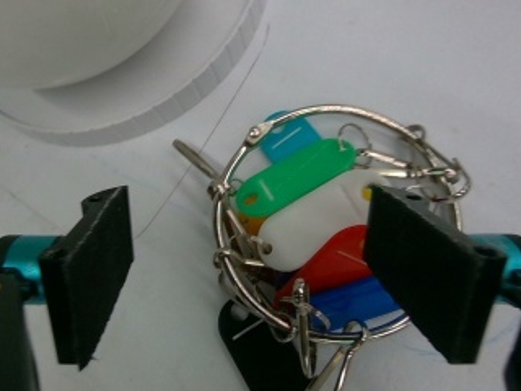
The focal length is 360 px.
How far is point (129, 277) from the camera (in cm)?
14.9
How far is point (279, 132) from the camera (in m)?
0.145
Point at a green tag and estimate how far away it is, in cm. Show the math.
Location: (324, 158)
Endpoints: (240, 207), (349, 145)
Size in pixels = √((349 − 240)² + (207 − 145)²) = 125 px
Real size ≈ 4.6 cm
Depth = focal length × real size ÷ size in pixels = 360 × 4.6 ÷ 125 = 13.2 cm
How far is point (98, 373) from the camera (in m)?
0.142
